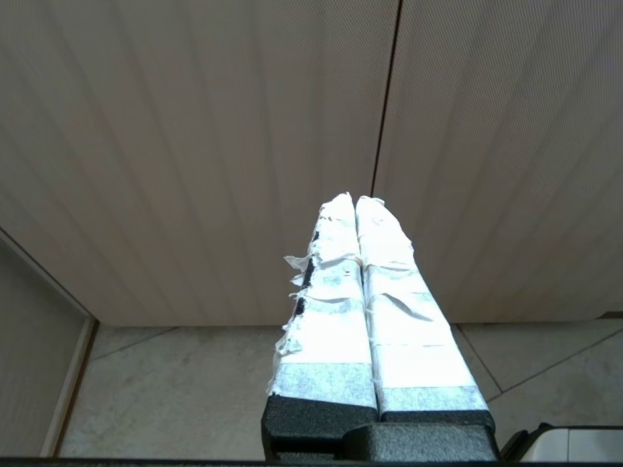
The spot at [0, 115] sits 356 mm from the camera.
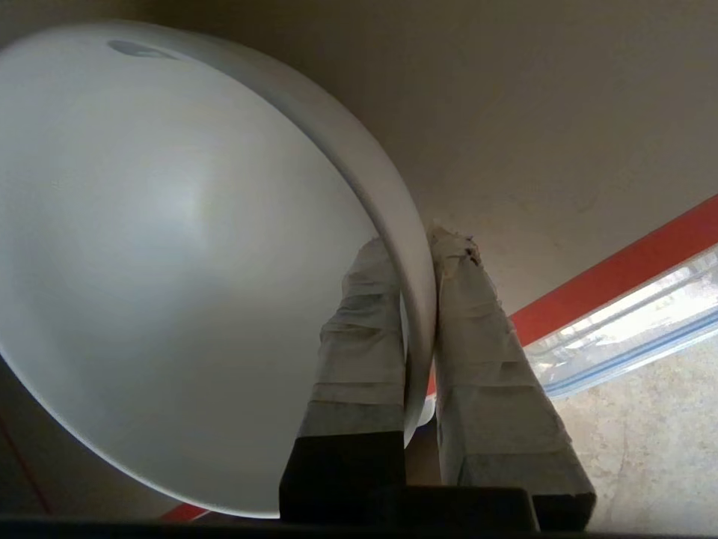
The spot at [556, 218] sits 118 mm from the camera.
